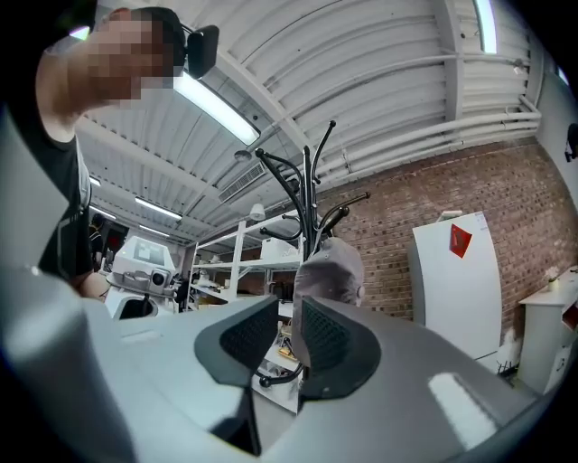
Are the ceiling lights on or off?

The ceiling lights are on.

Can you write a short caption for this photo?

A fisheye view past a gripper's dark-padded jaws shows a coat stand in a room with a brick wall.

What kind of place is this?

An indoor workshop or lab

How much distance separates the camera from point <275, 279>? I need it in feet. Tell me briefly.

It's about 6.2 feet away.

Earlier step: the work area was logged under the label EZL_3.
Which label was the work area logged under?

EZL_3

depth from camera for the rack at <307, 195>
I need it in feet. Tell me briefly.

Approximately 1.3 feet.

